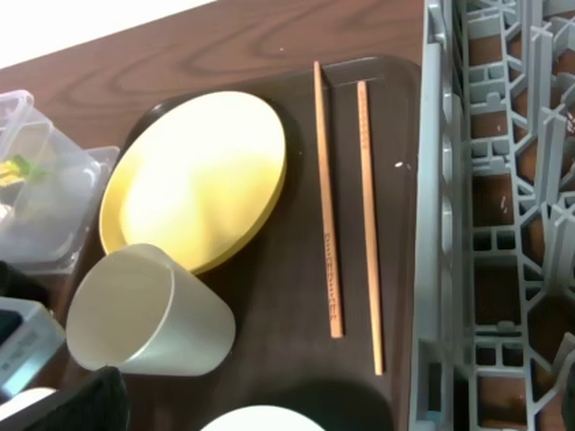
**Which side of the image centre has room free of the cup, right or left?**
Right

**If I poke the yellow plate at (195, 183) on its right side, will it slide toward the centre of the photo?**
No

